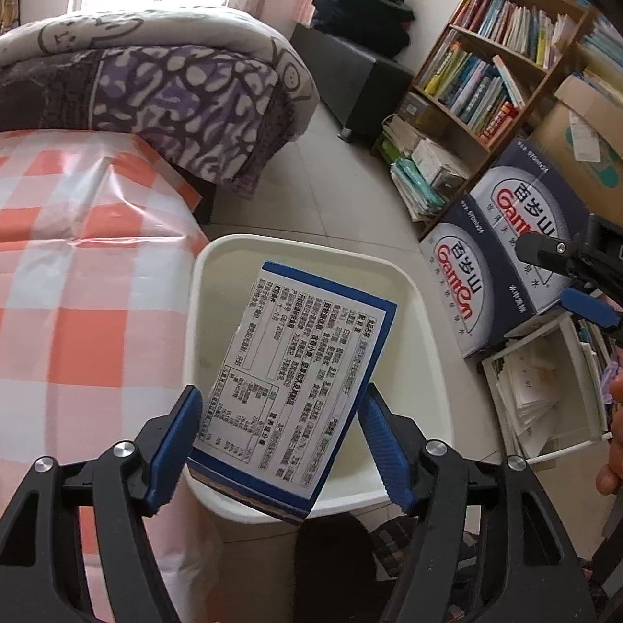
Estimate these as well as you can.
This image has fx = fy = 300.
Which border of the image, right or left, is nearer to the white bin seen at column 419, row 336?
Answer:
right
Which side border of the image, left or right, has less space between it and the white bin seen at column 419, row 336?
Answer:
right
